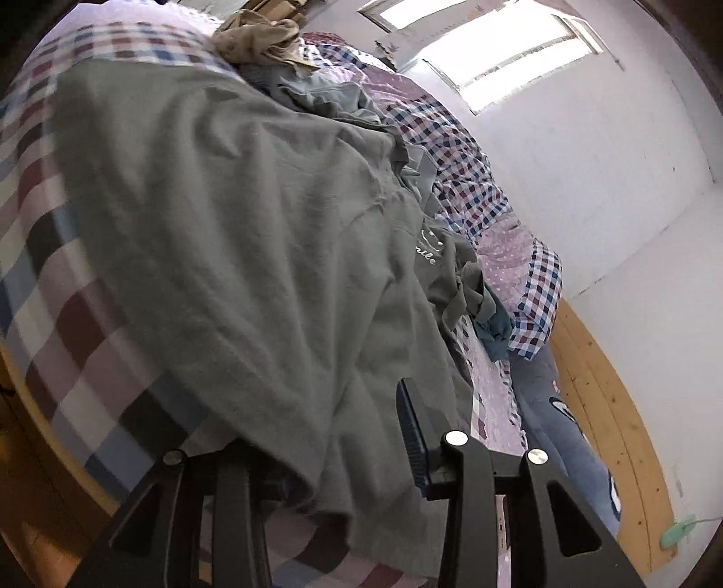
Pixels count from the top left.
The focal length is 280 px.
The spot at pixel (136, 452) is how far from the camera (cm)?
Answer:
It's about 7.5 centimetres away.
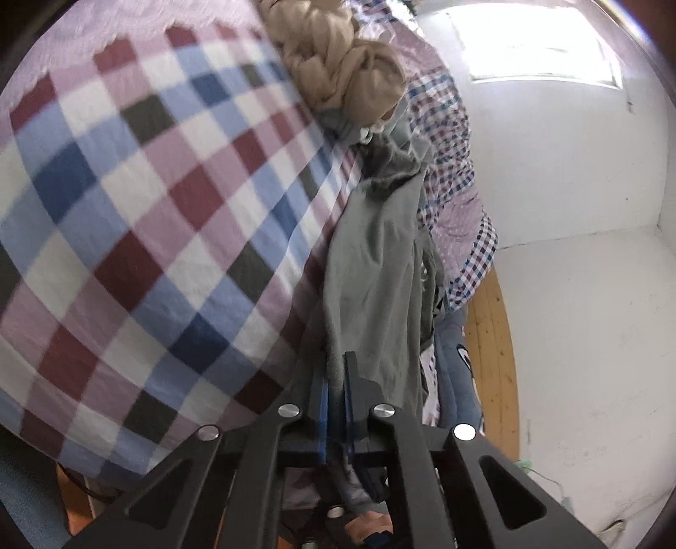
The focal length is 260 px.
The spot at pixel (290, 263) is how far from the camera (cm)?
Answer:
It's about 16.4 centimetres away.
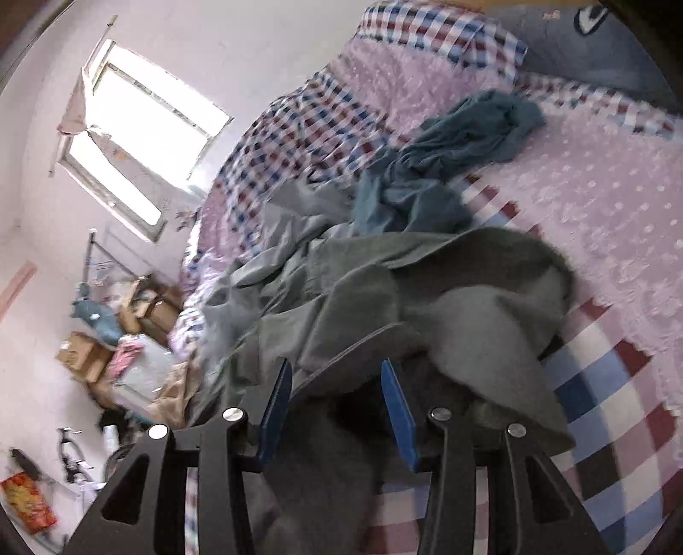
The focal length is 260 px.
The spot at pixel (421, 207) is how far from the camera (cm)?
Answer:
It's about 25.4 centimetres away.
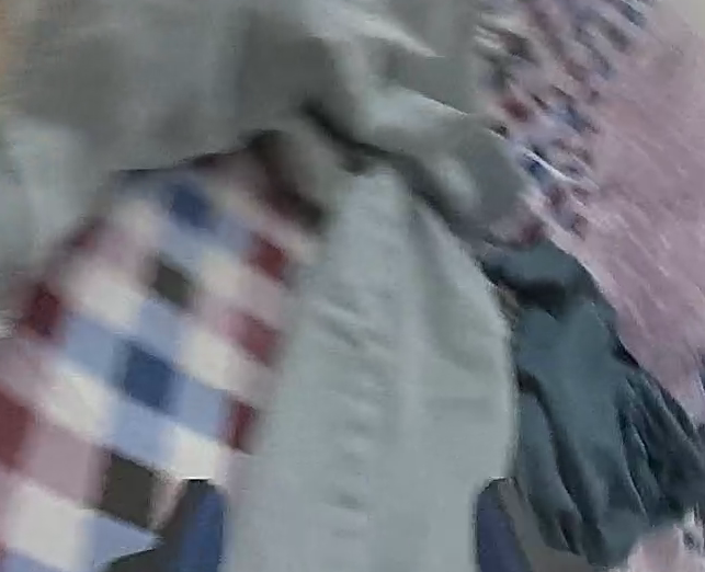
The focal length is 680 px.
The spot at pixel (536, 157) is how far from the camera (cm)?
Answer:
It's about 64.0 centimetres away.
